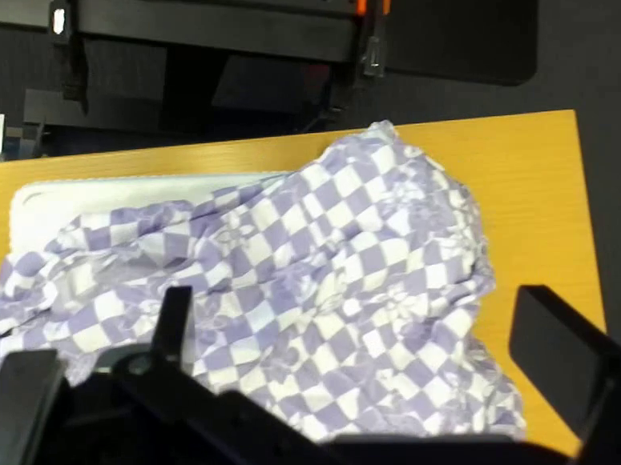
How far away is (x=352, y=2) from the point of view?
21.37 inches

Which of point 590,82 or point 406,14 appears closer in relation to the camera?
point 406,14

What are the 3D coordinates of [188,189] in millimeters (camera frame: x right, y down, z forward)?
(-73, -26, 348)

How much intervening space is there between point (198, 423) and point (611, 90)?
64.02 inches

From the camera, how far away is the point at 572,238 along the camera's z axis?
1.959ft

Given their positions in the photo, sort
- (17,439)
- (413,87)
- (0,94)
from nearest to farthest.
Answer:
(17,439) < (0,94) < (413,87)

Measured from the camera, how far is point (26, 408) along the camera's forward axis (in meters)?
0.09

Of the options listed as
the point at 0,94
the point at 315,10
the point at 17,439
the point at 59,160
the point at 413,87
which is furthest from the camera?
the point at 413,87

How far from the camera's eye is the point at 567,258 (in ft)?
1.95

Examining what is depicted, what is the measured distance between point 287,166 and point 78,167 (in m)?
0.18

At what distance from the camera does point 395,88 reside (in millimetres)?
1346

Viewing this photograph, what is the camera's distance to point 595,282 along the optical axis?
1.961ft

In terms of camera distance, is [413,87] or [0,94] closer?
[0,94]

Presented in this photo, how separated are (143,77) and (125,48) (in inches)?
2.80

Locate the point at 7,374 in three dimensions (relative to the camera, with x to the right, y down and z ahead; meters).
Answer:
(-0.054, 0.026, 0.100)

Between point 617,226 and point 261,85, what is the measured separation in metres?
0.92

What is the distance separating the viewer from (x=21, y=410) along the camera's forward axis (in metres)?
0.09

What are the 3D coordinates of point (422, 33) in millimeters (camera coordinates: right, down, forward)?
(103, -186, 567)

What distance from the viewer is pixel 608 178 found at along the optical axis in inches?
58.31

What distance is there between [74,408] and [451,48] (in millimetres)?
542

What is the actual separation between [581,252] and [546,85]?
0.97 meters

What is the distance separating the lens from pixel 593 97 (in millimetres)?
1480

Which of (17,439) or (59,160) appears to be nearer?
(17,439)
